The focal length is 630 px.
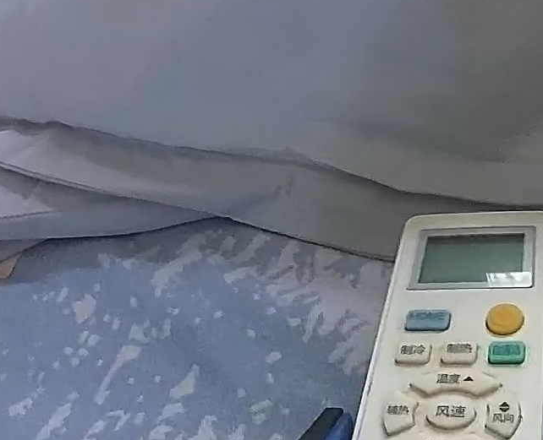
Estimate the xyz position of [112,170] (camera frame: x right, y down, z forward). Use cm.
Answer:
(-5.8, -1.8, 22.2)

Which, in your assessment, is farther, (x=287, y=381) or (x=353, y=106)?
(x=353, y=106)

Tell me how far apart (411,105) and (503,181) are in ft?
0.12

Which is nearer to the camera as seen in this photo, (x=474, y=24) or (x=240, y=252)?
(x=474, y=24)

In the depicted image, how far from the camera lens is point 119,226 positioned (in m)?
0.22

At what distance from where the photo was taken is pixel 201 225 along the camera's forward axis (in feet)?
0.73

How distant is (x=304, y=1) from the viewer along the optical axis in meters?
0.20

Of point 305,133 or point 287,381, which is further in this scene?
point 305,133

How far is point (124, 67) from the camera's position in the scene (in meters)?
0.22

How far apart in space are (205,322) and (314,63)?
0.09 metres

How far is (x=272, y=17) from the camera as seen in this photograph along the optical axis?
7.92 inches

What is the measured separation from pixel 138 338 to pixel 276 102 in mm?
87

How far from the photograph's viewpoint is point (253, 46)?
20.5 cm

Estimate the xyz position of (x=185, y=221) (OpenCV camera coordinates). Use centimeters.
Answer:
(-3.0, 0.0, 22.3)

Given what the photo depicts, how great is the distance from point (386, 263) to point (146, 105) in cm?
10.0

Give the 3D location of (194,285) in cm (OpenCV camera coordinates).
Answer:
(-2.5, 2.1, 20.5)

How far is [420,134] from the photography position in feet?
0.64

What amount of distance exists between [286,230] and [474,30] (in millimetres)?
88

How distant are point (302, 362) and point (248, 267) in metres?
0.04

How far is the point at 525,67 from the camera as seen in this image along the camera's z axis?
18.1 centimetres

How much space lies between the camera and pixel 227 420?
0.17 m
